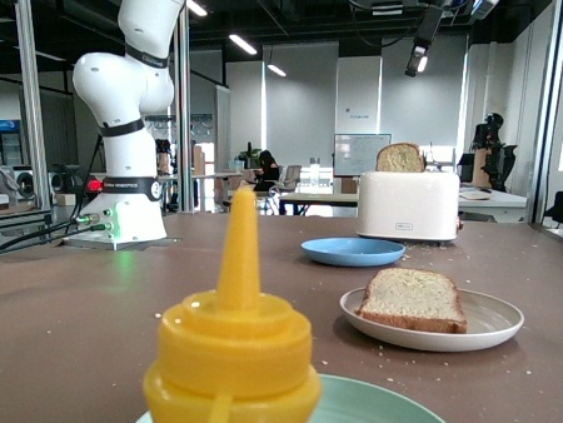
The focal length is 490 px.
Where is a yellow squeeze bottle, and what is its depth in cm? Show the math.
Pixel: (233, 374)
Edge pixels: (147, 407), (310, 362)
Size in the image = sqrt((310 - 147)^2 + (407 - 362)^2) = 169 px
Actual size ≈ 4.0 cm
Depth = focal length * actual size / size in the image = 490 * 4.0 / 169 = 11.6 cm
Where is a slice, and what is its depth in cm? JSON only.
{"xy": [409, 298], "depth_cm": 56.4}
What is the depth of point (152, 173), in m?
1.085
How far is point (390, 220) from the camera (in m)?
1.120
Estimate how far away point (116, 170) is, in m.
1.050
